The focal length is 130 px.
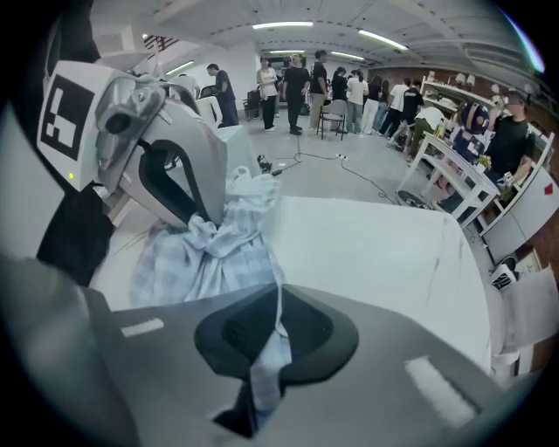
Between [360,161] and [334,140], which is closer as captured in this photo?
[360,161]

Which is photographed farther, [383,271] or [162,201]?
[383,271]

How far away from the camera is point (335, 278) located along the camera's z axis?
119 mm

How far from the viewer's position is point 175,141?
0.070 metres

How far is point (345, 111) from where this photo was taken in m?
1.902

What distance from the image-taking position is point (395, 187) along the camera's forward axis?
1400 millimetres

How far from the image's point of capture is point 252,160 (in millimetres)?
1103

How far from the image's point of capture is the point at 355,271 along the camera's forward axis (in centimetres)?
12.1

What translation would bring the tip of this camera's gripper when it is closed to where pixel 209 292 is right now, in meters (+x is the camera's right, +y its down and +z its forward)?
(-0.062, 0.016, -0.002)

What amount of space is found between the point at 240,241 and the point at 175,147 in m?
0.097

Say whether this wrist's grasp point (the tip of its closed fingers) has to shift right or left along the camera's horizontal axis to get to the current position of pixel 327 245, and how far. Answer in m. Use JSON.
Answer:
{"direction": "right", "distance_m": 0.057}

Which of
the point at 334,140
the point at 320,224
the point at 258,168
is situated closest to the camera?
the point at 320,224

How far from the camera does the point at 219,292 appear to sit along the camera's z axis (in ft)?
0.348

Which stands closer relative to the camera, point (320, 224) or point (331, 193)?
point (320, 224)

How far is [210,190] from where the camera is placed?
99 millimetres

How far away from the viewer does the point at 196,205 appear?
10.3 centimetres

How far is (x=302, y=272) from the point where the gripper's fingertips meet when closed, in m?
0.032

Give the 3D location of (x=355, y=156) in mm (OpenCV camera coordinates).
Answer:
(1199, -1030, 1890)

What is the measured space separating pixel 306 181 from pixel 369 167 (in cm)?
110.8

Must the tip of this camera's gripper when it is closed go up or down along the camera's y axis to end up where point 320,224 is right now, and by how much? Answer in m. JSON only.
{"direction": "up", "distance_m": 0.046}

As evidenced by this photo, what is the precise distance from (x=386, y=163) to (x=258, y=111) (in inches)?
156.95

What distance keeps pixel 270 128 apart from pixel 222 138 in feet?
8.460

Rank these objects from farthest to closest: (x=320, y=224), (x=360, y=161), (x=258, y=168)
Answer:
(x=360, y=161) > (x=258, y=168) > (x=320, y=224)

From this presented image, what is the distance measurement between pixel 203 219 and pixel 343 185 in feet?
5.123

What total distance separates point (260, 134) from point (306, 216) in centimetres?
318.5

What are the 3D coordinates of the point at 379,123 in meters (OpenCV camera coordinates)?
(2.704, -2.687, 2.702)

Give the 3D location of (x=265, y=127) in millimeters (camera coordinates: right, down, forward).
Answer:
(-399, -2140, 2711)
